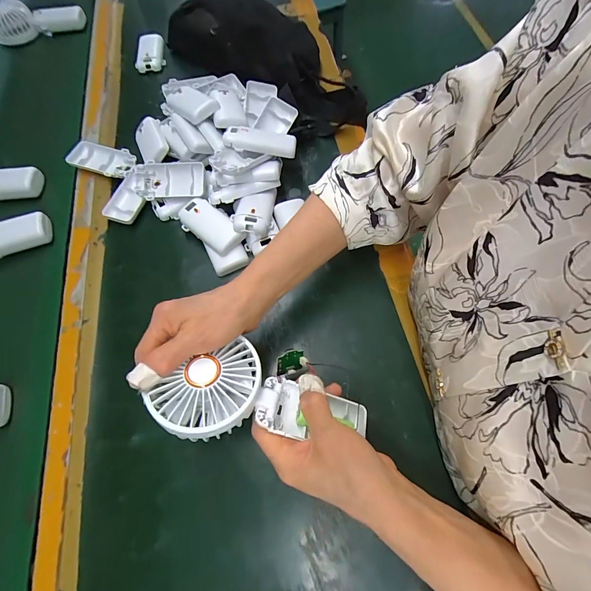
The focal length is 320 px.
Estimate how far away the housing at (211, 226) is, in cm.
39.9
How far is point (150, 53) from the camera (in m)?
0.568
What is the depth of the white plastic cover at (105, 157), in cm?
46.5
